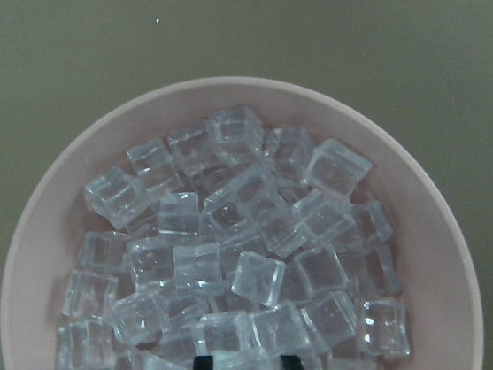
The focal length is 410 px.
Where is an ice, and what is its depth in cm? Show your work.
Position in the image: (258, 279)
Opposite edges: (236, 272), (281, 285)
Apparent size = √((281 - 236)² + (285 - 272)²) = 47 px
Physical size ≈ 2.4 cm
Depth = focal length · physical size / apparent size = 410 · 2.4 / 47 = 20.9 cm
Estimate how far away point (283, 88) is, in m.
0.175
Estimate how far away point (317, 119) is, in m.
0.191
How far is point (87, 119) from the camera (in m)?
0.288
